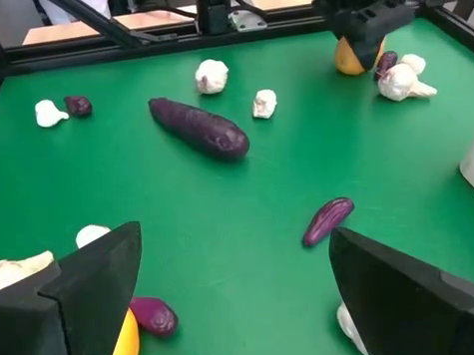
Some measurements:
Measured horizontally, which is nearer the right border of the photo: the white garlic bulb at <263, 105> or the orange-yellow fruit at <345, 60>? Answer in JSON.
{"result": "the orange-yellow fruit"}
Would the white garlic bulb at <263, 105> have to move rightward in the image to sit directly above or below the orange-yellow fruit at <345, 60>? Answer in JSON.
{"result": "yes"}
